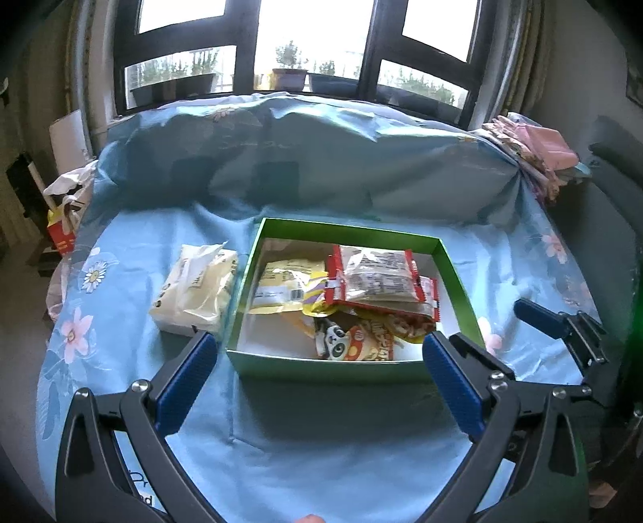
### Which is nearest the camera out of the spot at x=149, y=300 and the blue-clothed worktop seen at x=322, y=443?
the blue-clothed worktop seen at x=322, y=443

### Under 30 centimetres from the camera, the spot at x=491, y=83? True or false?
false

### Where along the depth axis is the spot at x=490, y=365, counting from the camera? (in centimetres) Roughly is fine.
10 centimetres

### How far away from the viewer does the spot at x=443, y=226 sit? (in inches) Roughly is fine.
20 inches

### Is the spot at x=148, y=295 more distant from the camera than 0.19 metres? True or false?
true

